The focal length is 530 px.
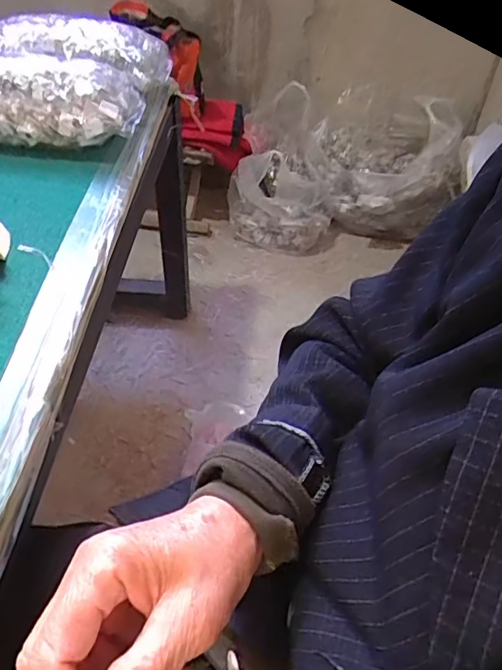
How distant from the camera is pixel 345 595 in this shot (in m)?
0.25

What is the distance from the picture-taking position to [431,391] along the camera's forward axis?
0.23 metres

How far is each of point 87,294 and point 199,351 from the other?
0.73m

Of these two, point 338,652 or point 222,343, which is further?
point 222,343

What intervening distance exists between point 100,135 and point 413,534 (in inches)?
26.15

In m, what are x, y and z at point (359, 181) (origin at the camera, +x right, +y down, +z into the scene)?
(0.294, -0.417, 1.436)

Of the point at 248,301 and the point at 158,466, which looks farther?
the point at 248,301

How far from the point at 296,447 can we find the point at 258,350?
1.00 metres

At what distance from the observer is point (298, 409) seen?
0.32 m

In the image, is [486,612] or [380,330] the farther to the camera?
[380,330]

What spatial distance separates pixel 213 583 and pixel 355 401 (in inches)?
5.58

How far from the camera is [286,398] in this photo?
0.33 meters

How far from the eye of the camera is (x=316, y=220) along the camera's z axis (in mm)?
1512

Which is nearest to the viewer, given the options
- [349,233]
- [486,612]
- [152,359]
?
[486,612]

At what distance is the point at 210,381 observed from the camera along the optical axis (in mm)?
1215

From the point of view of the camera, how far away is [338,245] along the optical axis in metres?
1.54

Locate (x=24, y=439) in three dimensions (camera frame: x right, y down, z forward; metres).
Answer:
(-0.181, 0.084, 0.424)

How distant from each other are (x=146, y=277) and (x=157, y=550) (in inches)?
48.17

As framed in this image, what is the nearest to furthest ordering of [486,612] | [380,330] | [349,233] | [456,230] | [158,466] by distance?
[486,612] → [456,230] → [380,330] → [158,466] → [349,233]

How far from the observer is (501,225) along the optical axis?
225mm

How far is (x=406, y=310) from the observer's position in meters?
0.31

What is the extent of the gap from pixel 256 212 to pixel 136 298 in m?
0.46

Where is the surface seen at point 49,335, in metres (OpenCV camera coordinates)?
(-0.191, 0.000, 0.502)
